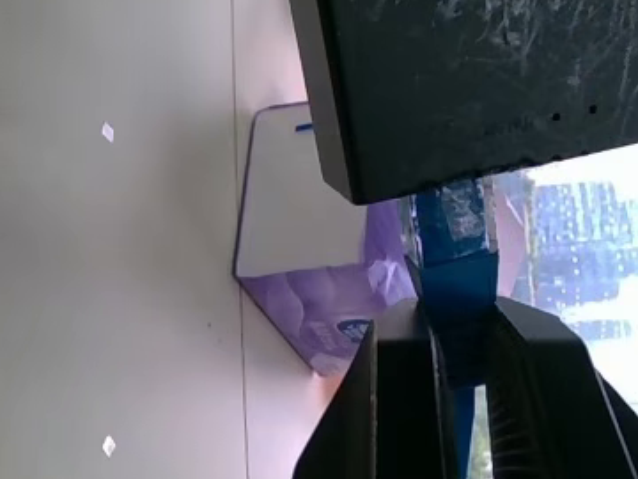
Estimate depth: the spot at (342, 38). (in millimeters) 69
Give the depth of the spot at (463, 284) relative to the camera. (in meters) 0.088
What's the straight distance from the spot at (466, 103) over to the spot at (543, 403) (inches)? 1.3
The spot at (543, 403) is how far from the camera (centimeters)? 6.8
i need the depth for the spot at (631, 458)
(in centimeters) 6.5
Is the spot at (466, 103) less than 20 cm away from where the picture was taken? Yes
